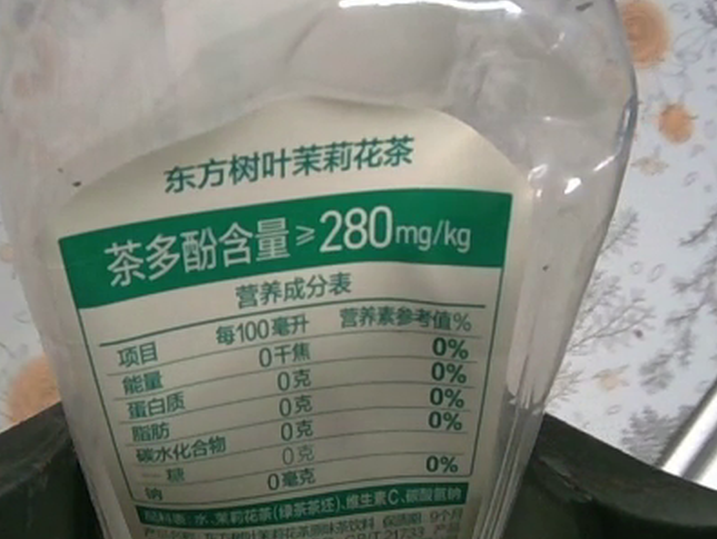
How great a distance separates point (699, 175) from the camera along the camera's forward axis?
0.402 m

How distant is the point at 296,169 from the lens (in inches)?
2.86

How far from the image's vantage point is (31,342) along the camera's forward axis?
338 millimetres

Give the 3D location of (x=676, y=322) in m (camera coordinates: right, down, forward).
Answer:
(0.167, 0.028, 0.390)

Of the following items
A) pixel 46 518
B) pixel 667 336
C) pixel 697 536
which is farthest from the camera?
pixel 667 336

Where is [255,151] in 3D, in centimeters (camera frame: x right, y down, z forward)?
(-1.1, -1.2, 7.2)

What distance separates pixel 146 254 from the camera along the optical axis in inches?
2.86

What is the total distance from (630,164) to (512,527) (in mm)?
334

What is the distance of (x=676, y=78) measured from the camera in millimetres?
407

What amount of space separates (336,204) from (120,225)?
0.022 meters

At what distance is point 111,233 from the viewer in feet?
0.236

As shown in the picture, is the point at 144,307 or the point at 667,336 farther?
the point at 667,336

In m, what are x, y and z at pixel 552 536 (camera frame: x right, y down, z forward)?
(0.023, 0.031, 0.085)

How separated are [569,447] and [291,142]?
0.060 m

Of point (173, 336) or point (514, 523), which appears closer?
point (173, 336)

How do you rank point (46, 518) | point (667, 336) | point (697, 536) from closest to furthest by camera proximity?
point (697, 536) → point (46, 518) → point (667, 336)

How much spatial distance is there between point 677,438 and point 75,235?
0.378 metres

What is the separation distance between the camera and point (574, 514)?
78 millimetres

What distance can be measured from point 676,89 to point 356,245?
1.268ft

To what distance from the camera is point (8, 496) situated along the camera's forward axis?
7.2cm

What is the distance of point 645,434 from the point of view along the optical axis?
0.380 m

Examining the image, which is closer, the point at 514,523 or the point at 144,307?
the point at 144,307

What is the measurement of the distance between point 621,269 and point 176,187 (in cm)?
35.4
